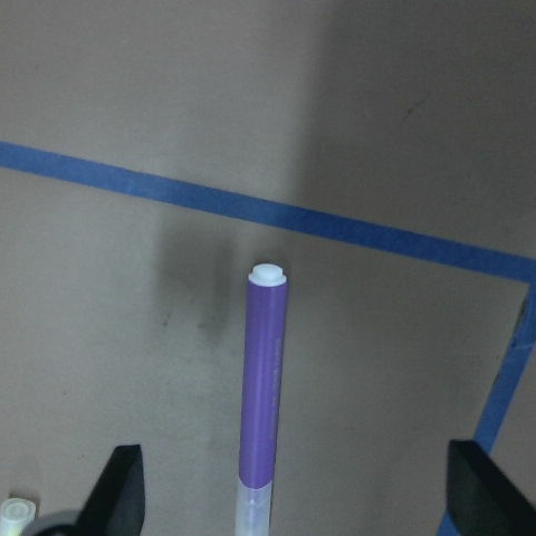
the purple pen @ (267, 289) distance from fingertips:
0.07 metres.
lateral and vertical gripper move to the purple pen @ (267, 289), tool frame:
Left: 0.01 metres; up: 0.04 metres.
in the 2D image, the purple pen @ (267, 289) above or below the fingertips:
Above.
